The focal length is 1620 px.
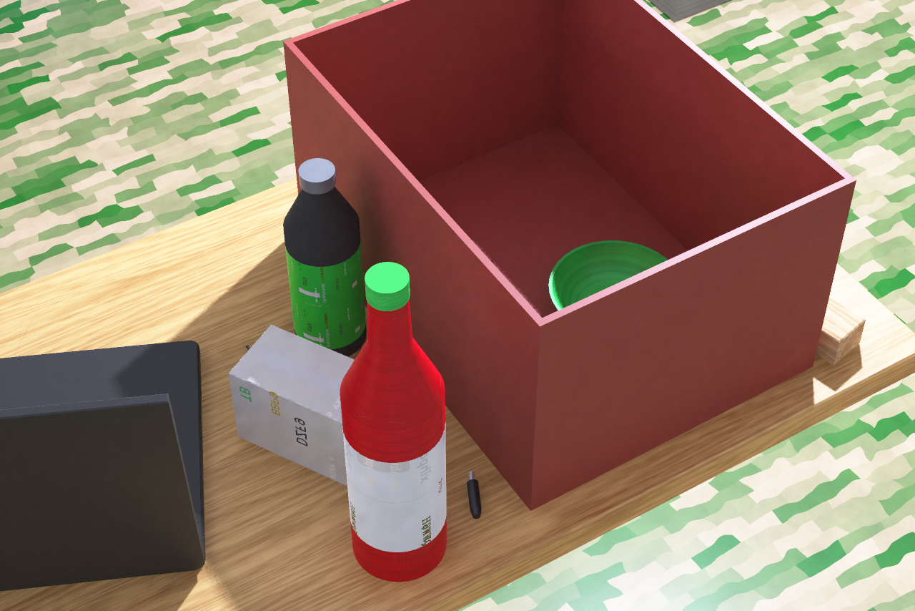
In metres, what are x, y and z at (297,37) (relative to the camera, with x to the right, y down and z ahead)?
(-0.139, -0.233, 1.404)

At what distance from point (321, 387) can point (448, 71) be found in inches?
14.77

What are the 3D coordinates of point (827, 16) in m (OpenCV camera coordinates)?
(0.698, -0.545, 3.048)

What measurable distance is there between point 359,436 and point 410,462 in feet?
0.143

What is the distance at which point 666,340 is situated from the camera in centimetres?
127.0

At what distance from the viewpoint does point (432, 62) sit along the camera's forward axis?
1.506 meters

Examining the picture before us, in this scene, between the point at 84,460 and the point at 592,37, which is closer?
the point at 84,460

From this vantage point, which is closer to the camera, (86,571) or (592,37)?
(86,571)

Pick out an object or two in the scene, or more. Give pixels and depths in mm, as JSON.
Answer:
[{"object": "bottle", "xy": [394, 439], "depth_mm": 1148}, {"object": "box", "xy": [292, 401], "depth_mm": 1297}]

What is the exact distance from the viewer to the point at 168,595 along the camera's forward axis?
4.153ft

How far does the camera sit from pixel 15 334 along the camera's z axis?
1461 mm

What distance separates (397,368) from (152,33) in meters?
2.039

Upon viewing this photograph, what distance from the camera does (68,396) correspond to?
1394 mm

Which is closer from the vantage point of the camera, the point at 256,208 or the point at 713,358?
the point at 713,358

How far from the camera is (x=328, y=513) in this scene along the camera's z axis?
52.01 inches

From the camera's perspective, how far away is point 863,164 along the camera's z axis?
275.1 cm

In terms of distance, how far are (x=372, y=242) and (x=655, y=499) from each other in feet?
1.074

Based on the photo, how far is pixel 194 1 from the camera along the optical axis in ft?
10.119
